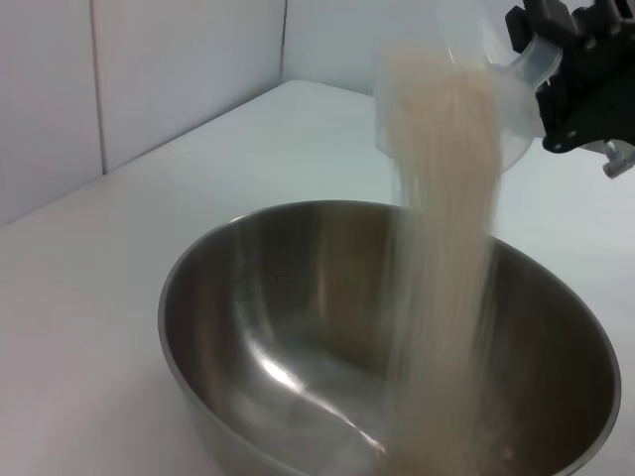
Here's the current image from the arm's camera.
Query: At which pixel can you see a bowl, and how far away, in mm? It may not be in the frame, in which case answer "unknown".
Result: <299, 327>, 388 mm
